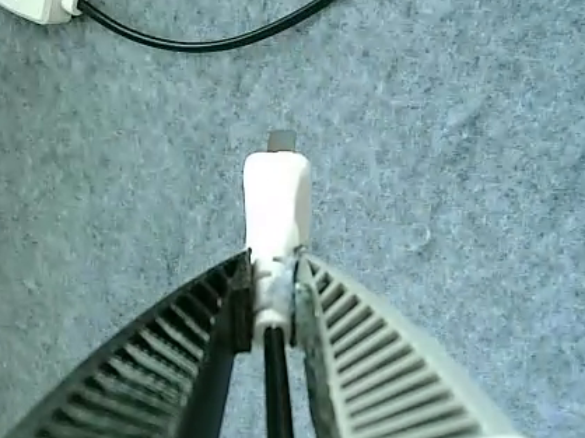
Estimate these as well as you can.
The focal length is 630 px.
<question>So how far away from us is pixel (x=389, y=386) in this picture? Round it.</question>
<answer>approximately 9 centimetres</answer>
<question>Say which is more distant from the camera: pixel (x=41, y=388) or pixel (x=532, y=90).</question>
<answer>pixel (x=41, y=388)</answer>
<question>Depth to pixel (x=447, y=0), please. Round it.</question>
<answer>approximately 22 centimetres</answer>
<question>Is pixel (x=497, y=344) at less than 10 centimetres from the camera?</question>
<answer>no</answer>
<question>I'd like the distance from the camera to pixel (x=10, y=205). Round it.</question>
<answer>approximately 33 centimetres</answer>
